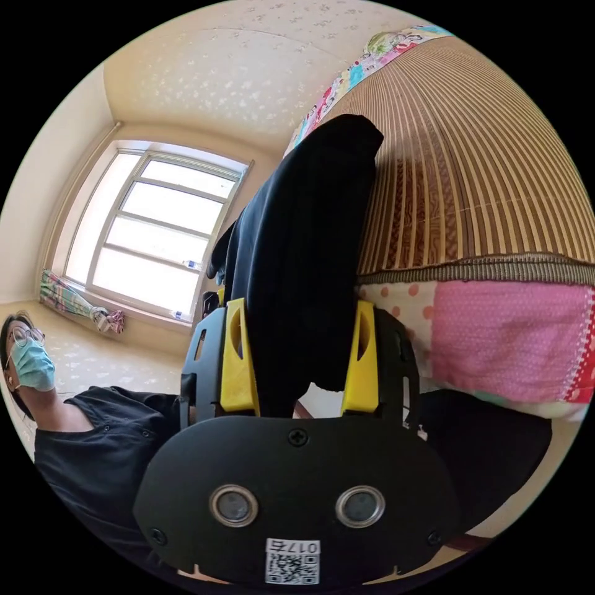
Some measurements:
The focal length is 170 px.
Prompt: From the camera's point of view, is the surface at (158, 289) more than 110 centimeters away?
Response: yes

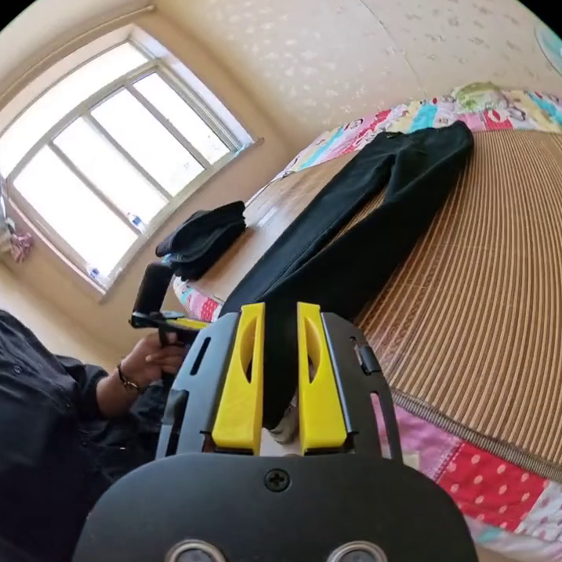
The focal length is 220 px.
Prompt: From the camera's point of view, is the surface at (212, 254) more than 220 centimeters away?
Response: no

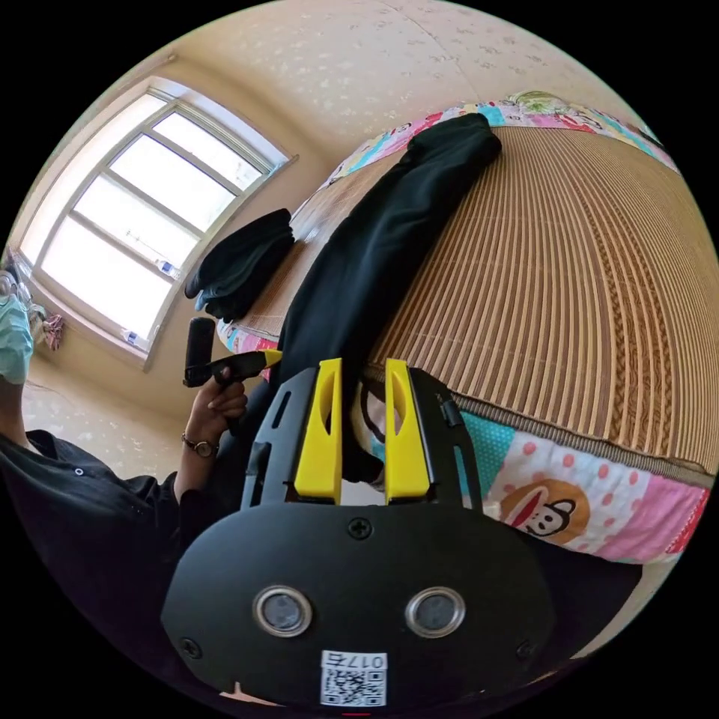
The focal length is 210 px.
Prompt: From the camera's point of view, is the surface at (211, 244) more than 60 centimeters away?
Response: yes

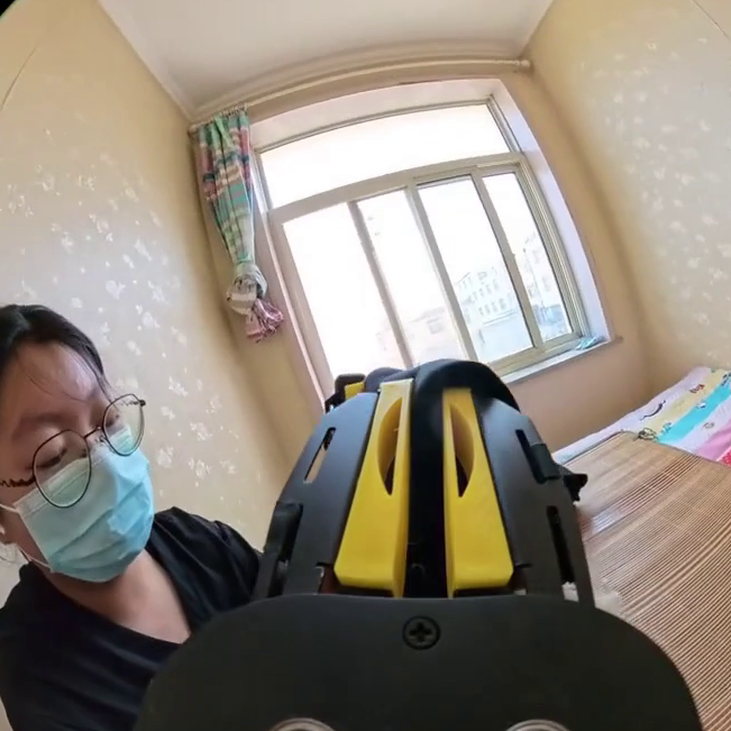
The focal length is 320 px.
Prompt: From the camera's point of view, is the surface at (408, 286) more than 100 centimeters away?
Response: yes

